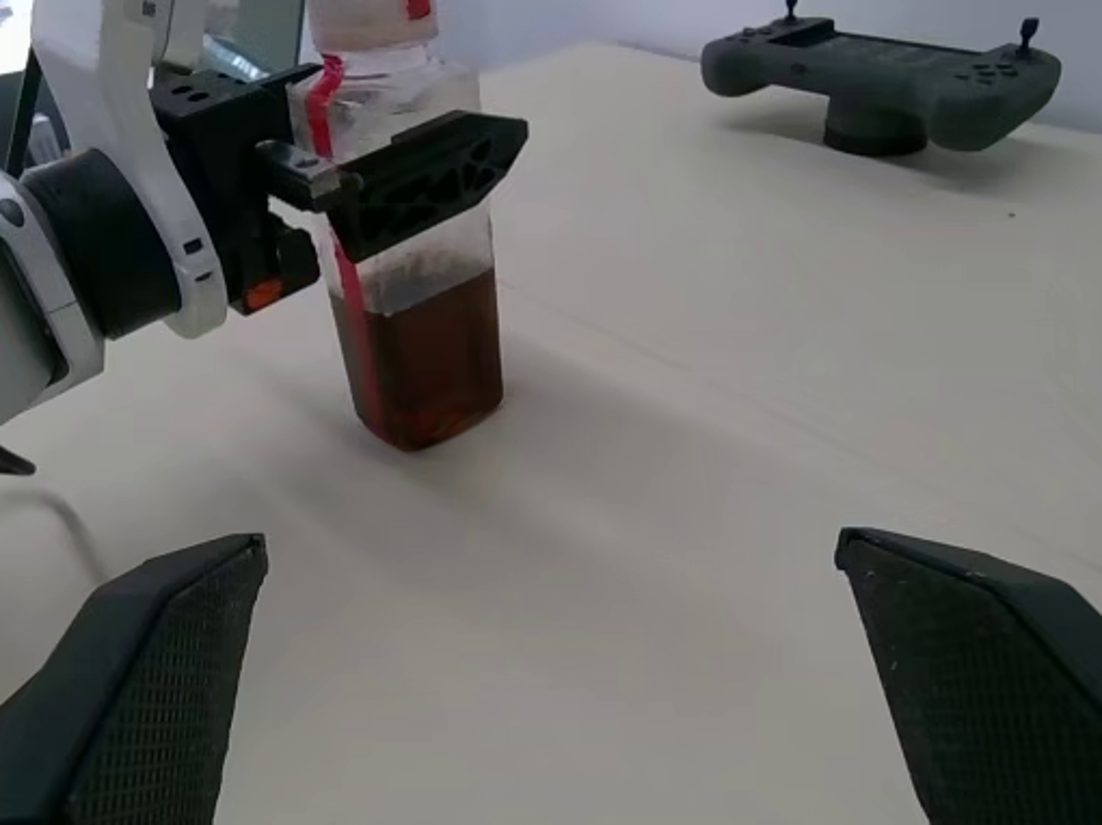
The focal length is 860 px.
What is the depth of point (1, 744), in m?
0.061
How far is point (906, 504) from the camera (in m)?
0.286
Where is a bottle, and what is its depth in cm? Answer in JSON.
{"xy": [415, 307], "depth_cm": 30.6}
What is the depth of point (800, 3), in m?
0.649
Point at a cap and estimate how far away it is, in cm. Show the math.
Location: (361, 9)
Edge pixels: (310, 16), (430, 0)
Size in pixels = √((430 - 310)² + (16 - 0)²) = 121 px
Actual size ≈ 3.8 cm
Depth = focal length × actual size / size in pixels = 860 × 3.8 / 121 = 27.0 cm
